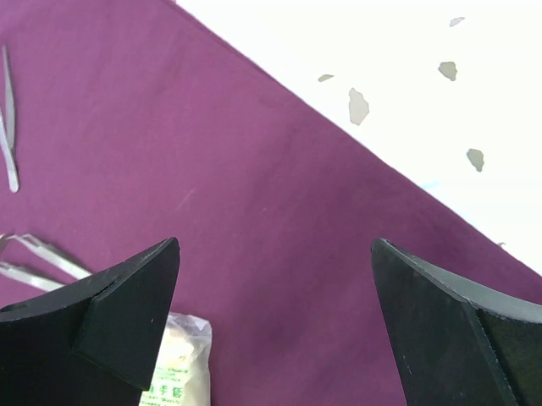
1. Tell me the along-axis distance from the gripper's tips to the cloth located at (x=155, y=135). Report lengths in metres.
~0.11 m
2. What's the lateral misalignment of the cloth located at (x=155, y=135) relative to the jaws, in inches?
left by 3 in
